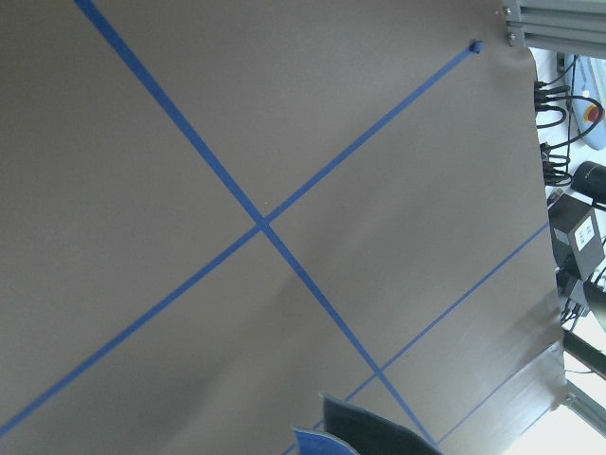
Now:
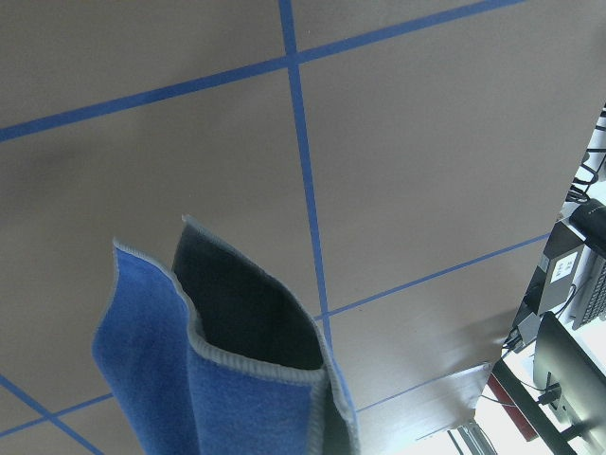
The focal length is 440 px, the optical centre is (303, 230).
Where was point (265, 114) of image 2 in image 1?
[258, 261]
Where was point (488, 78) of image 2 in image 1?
[421, 151]
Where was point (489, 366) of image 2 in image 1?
[558, 344]
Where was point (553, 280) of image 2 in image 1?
[580, 247]
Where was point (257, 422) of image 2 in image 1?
out of view
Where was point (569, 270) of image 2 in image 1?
[592, 233]
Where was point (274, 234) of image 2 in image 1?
[304, 334]
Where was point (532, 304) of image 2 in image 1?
[574, 273]
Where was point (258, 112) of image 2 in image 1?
[252, 263]
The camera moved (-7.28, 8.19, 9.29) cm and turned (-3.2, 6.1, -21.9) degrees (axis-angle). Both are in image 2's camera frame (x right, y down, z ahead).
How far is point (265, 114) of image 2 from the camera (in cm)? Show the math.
In image 1: (258, 261)
Lens distortion: small
With the camera's turn undone = (258, 261) rotated by (3.2, -6.1, 21.9) degrees = (207, 209)
Shift in y = 209 − 114 = 95 px
Pixels from centre = 209 − 230 = -21 px
Depth = (focal length × move down − pixels from centre × move ahead) / shift = (440 × 8.19 − (-21) × 9.29) / 95 = (3603.6 − (-195.09)) / 95 = 3798.69 / 95 = 40.0 cm
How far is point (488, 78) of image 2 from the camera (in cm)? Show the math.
In image 1: (421, 151)
Lens distortion: small
With the camera's turn undone = (421, 151) rotated by (3.2, -6.1, 21.9) degrees = (399, 169)
Shift in y = 169 − 78 = 91 px
Pixels from centre = 169 − 230 = -61 px
Depth = (focal length × move down − pixels from centre × move ahead) / shift = (440 × 8.19 − (-61) × 9.29) / 91 = (3603.6 − (-566.69)) / 91 = 4170.29 / 91 = 45.8 cm
